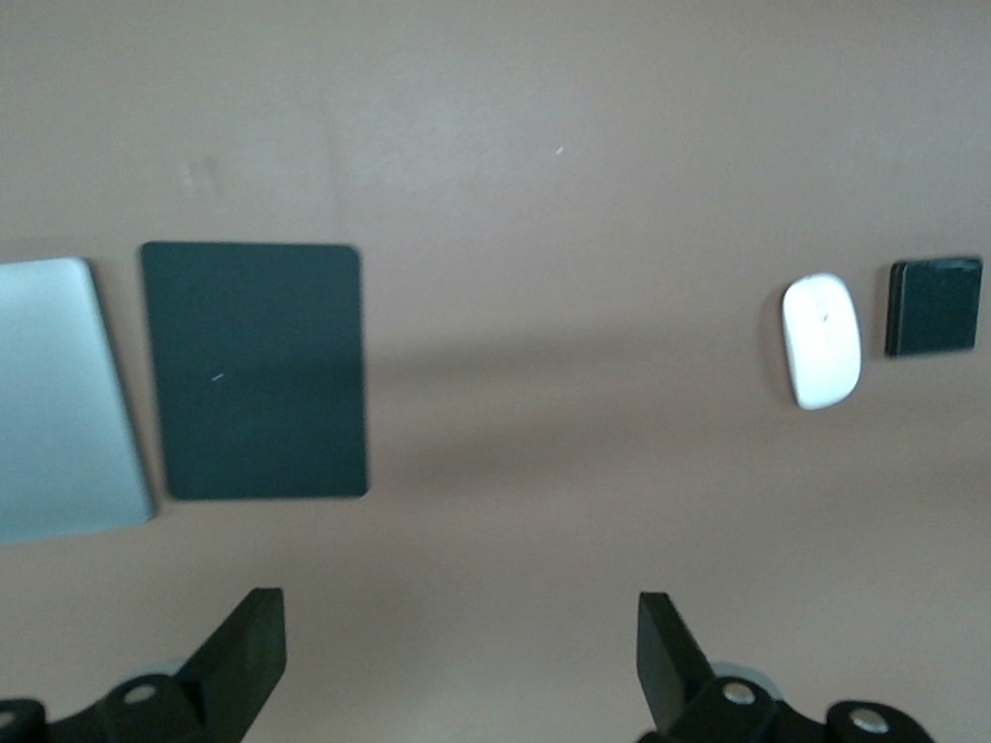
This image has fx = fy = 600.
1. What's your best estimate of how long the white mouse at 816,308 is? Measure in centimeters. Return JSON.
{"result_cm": 11.2}
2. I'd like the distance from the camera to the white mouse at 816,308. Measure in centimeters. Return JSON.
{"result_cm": 49.4}
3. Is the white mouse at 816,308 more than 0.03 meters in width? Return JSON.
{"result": true}
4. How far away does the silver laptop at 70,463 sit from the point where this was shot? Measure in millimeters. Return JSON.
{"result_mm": 459}
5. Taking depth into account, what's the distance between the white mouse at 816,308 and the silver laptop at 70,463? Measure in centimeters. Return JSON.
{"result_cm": 60.8}
